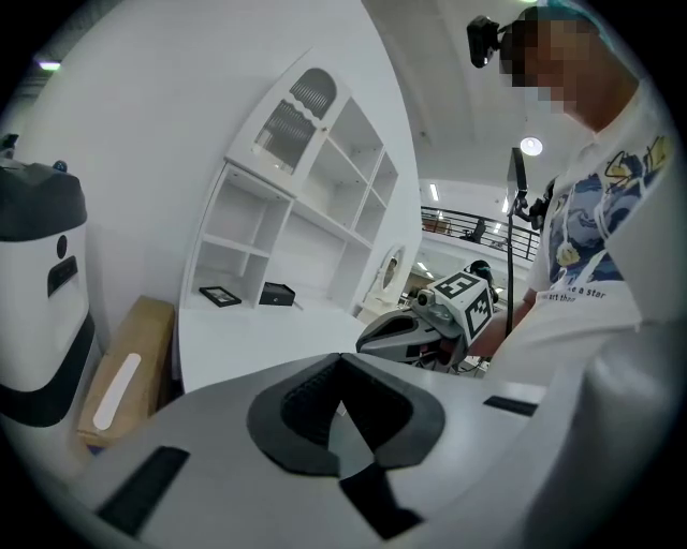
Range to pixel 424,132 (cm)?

344.1

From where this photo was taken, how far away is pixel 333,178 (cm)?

92.8

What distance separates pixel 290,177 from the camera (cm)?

52.9

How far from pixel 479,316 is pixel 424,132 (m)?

5.665

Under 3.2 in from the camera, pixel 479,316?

no

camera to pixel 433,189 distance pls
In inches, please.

183.0

